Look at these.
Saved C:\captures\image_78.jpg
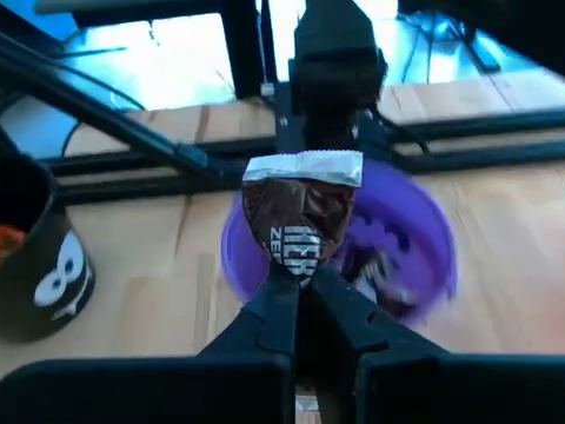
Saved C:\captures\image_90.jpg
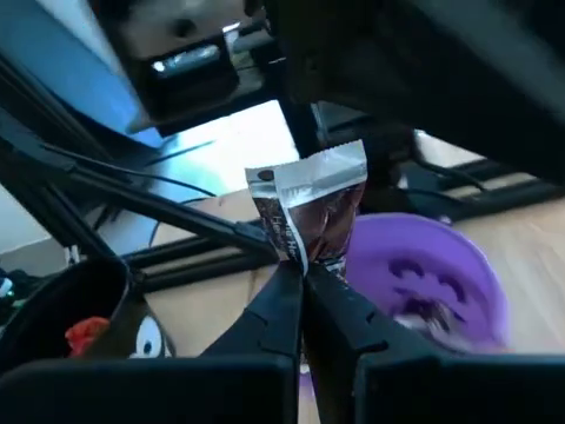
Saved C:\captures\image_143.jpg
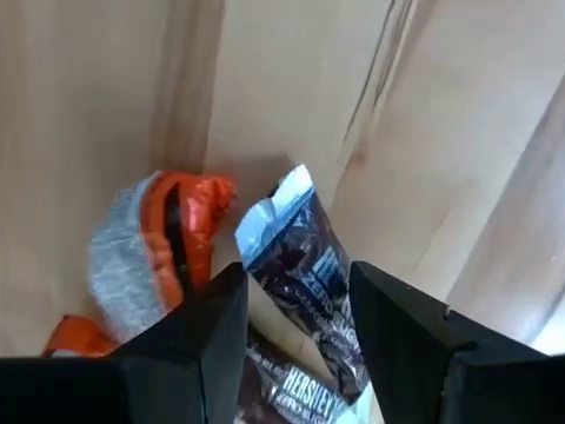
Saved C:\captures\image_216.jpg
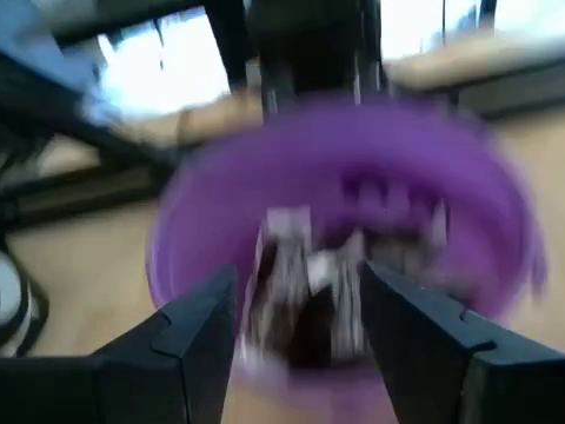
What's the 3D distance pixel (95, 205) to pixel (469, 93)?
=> 14.5 inches
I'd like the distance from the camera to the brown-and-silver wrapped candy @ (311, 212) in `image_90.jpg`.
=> 3.9 inches
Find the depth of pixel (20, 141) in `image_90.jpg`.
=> 14.9 inches
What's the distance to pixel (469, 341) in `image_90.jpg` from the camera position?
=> 10.5 inches
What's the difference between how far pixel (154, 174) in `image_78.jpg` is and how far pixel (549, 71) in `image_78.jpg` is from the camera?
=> 14.0 inches
